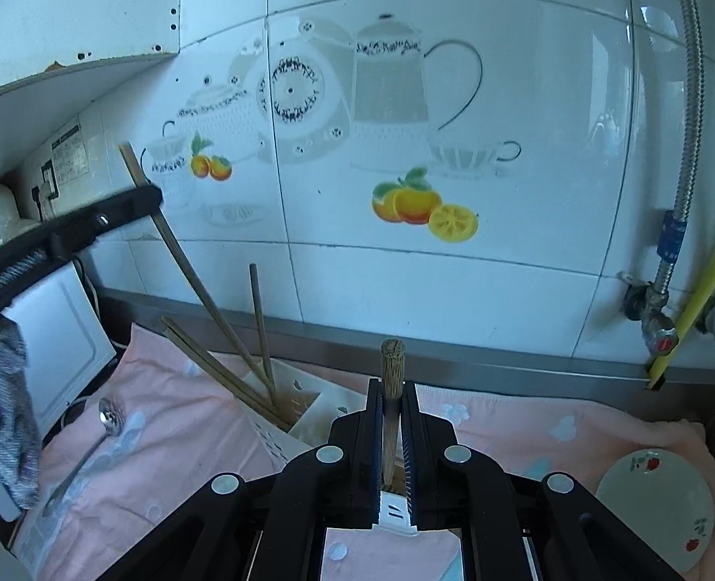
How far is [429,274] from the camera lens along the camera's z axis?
1.081ft

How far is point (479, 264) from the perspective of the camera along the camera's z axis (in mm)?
306

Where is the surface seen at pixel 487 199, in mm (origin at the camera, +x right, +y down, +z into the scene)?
(112, -82, 271)

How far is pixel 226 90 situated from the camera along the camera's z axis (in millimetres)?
287

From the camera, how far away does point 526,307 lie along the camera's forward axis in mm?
310

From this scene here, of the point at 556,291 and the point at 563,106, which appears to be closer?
the point at 563,106

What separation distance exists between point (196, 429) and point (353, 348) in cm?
25.9

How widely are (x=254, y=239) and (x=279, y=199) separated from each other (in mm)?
65

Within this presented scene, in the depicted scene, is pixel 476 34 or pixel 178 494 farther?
pixel 178 494

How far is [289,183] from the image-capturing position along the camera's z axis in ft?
1.07

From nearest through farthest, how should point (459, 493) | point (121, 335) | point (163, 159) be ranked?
point (459, 493) < point (163, 159) < point (121, 335)

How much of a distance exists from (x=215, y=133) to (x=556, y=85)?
0.34 meters

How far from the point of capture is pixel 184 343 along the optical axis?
0.25 metres

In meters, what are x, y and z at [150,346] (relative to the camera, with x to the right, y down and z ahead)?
(-0.378, 0.096, 0.519)

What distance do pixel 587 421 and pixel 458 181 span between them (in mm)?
312

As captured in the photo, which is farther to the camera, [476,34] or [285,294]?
[285,294]

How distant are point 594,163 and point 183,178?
0.44 m

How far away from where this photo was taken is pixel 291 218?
34.6cm

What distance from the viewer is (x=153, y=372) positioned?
0.50m

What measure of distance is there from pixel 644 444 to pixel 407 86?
0.48m

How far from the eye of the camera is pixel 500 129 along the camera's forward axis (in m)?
0.24

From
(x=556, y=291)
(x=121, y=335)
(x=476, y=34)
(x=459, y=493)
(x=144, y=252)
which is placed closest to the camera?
(x=459, y=493)

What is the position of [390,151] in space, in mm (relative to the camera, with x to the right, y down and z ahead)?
(27, -123, 278)
